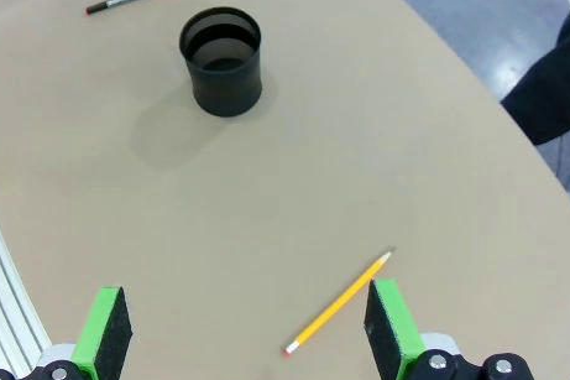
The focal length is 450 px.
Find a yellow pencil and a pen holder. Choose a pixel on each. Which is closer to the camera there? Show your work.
Yellow pencil: at (345, 295), depth ≈ 43.5 cm
Pen holder: at (221, 37), depth ≈ 49.2 cm
Comparison: 43.5 < 49.2
Closer to the camera: yellow pencil
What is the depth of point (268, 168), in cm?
49.3
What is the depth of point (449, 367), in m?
0.088
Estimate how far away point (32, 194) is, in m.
0.497
